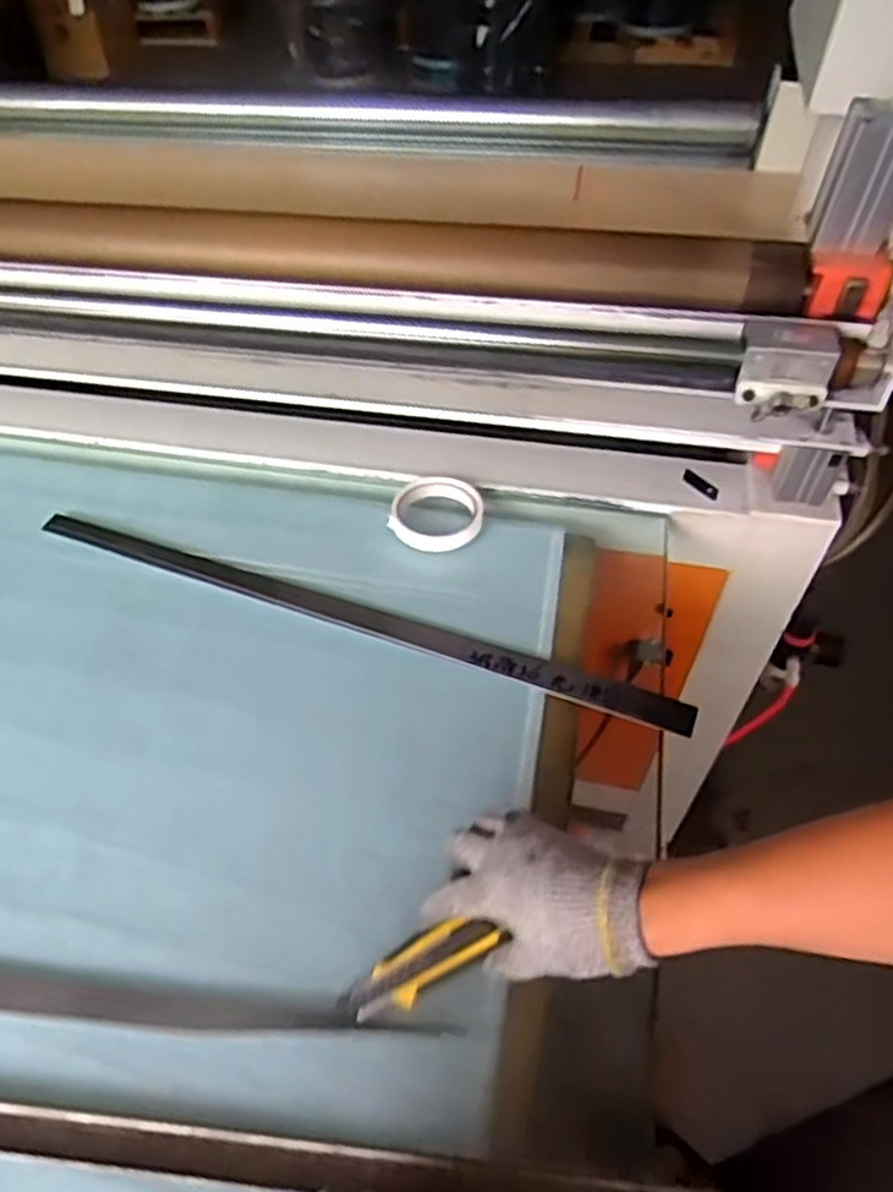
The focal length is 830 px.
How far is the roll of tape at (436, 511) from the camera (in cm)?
82.8
